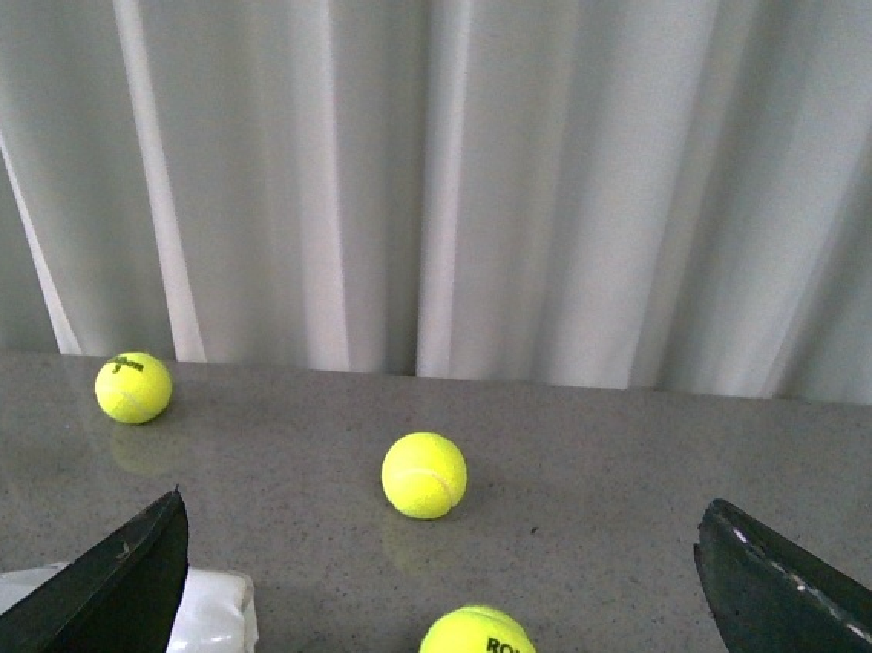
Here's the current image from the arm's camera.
What's the grasp width for the yellow ball @ (134,387)? Use a full sentence. For the yellow ball @ (134,387), the width is 0.068 meters.
What depth does the camera see the yellow ball @ (134,387) at? Use a full sentence. In camera coordinates, the yellow ball @ (134,387) has a depth of 0.572 meters.
